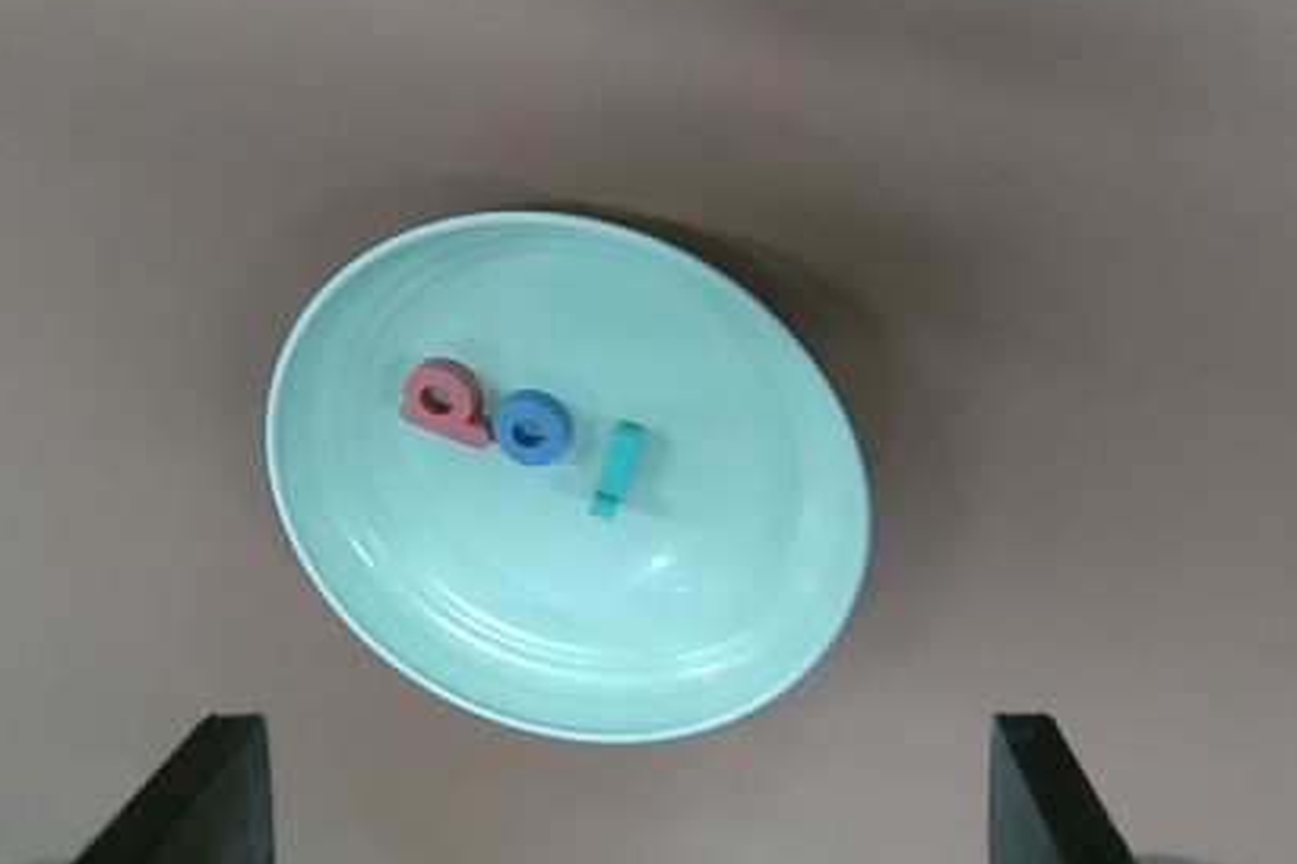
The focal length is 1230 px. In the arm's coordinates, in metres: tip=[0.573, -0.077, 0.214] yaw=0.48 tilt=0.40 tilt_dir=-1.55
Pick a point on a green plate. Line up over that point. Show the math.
Green plate: at (732, 615)
Where the gripper would land: (808, 168)
Error right in the image ~ -0.023 m
Error up in the image ~ -0.158 m
Image right, in the arm's axes = (cos(yaw), sin(yaw)) = (cos(0.48), sin(0.48)) = (0.887, 0.462)
Image up, in the arm's axes = (-sin(yaw), cos(yaw)) = (-0.462, 0.887)
Move = error right * image right + error up * image up = -0.023 * (0.887, 0.462) + (-0.158) * (-0.462, 0.887) = (0.053, -0.151) m
Target = tip + move = (0.573, -0.077) + (0.053, -0.151) = (0.626, -0.228) m
Distance to move = sqrt(0.053**2 + (-0.151)**2) = 0.160 m
Already lined up (within 0.02 m)? 0.160 >= 0.02, so no
